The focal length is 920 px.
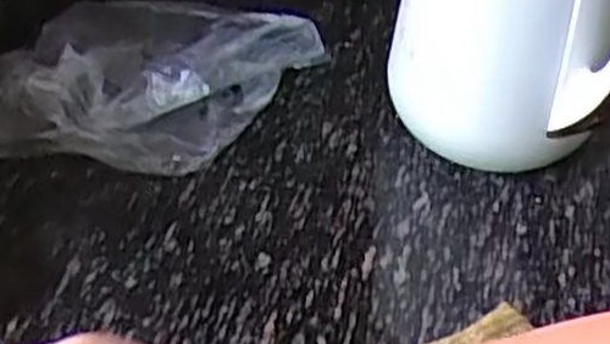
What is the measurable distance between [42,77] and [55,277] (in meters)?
0.149

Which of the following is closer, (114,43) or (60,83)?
(60,83)

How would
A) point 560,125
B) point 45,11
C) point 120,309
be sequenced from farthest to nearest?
point 45,11, point 560,125, point 120,309

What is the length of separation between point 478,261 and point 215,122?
0.789 feet

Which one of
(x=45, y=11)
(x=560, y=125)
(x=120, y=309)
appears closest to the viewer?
(x=120, y=309)

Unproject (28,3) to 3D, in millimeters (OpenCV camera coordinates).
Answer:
(-220, -135, 740)

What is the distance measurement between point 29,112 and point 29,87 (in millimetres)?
22

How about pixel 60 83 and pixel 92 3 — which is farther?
pixel 92 3

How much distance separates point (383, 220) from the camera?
68.8cm

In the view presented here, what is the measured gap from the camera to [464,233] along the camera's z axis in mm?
676

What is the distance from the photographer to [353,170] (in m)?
0.730

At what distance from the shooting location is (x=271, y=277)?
64.3cm

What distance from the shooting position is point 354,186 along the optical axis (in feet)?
2.344

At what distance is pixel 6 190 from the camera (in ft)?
2.261

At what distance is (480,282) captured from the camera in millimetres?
647

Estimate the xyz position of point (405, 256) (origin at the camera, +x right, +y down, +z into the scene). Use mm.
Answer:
(73, 62, 666)

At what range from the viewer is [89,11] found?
2.486ft

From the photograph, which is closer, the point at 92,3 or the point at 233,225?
the point at 233,225

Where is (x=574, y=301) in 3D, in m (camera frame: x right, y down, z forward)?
(0.189, 0.091, 0.639)

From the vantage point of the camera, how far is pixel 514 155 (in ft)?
2.755

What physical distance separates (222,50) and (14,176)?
183 mm

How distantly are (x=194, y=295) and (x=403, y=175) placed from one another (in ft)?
0.643

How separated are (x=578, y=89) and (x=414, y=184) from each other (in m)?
0.145
